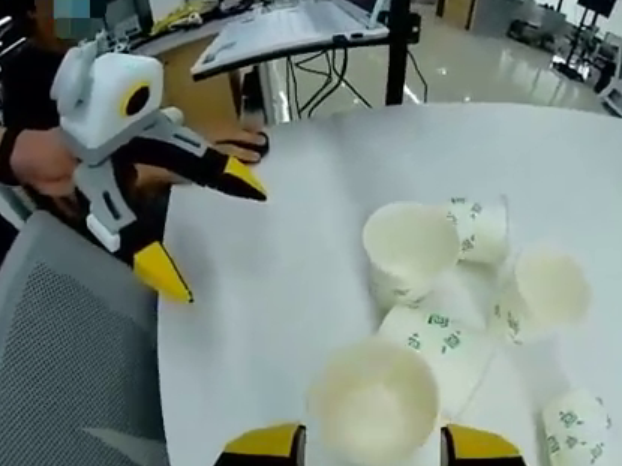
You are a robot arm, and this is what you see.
The camera is separated from the surface at (219, 98) by 159 cm.
The z-distance from the camera to the surface at (430, 321) is 20 cm.
From the look of it, the surface at (429, 280) is 21 cm from the camera.
Measured from the camera, the farther of the surface at (577, 400) and the surface at (129, 304) is the surface at (129, 304).
A straight line from the surface at (577, 400) to the surface at (616, 411) would be 11 cm long.
The surface at (351, 361) is at a depth of 17 cm.
